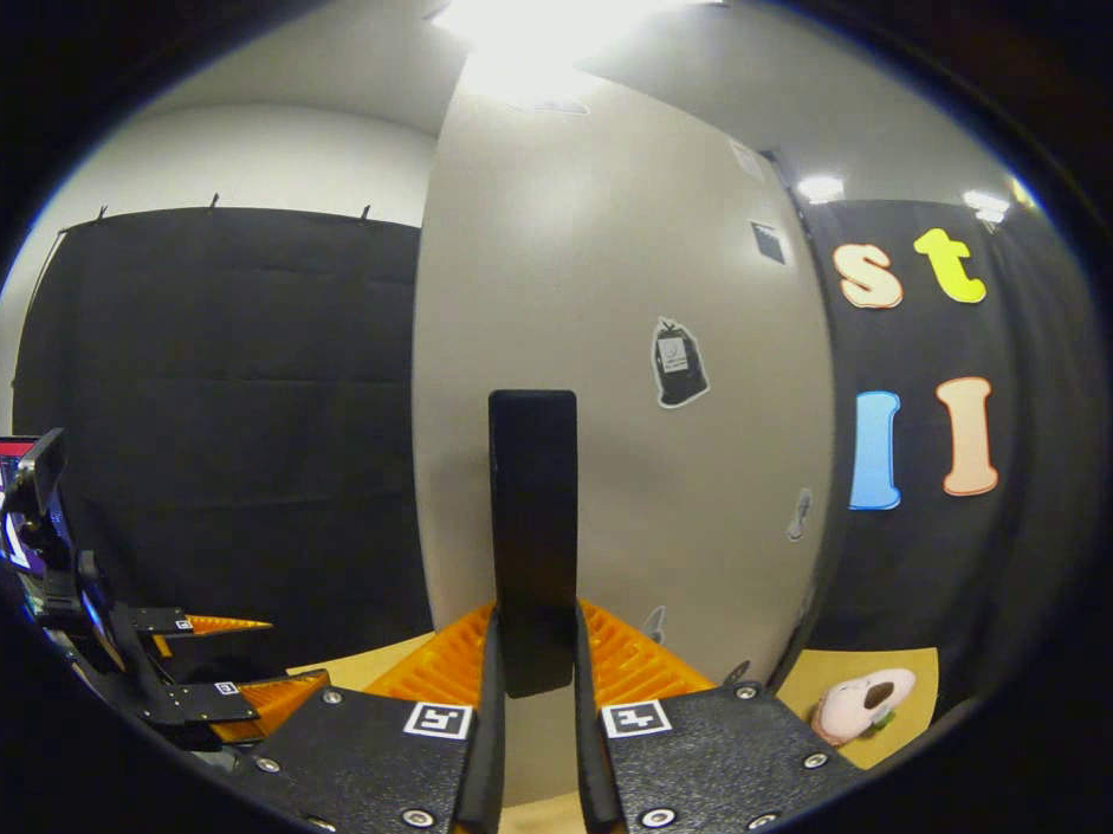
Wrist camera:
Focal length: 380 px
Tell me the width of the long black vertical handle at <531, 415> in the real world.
0.028 m
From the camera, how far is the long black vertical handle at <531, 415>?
0.117 m
